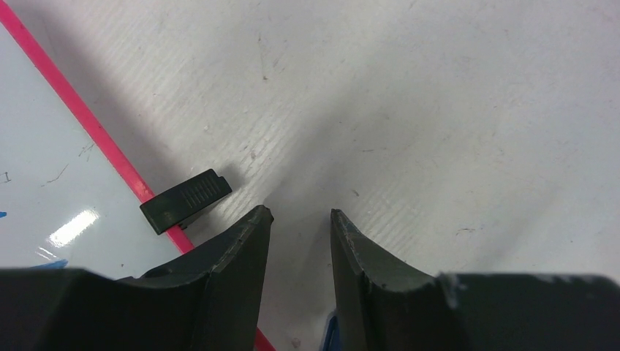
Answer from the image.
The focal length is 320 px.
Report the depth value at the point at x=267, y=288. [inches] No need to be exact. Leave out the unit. 6
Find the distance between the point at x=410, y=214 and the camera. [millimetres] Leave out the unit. 151
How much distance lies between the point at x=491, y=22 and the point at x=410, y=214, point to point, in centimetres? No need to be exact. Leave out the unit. 9
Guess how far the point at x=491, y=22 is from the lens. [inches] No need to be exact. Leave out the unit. 6
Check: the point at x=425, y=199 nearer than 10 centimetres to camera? No.
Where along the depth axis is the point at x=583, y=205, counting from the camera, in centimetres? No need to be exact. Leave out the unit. 15
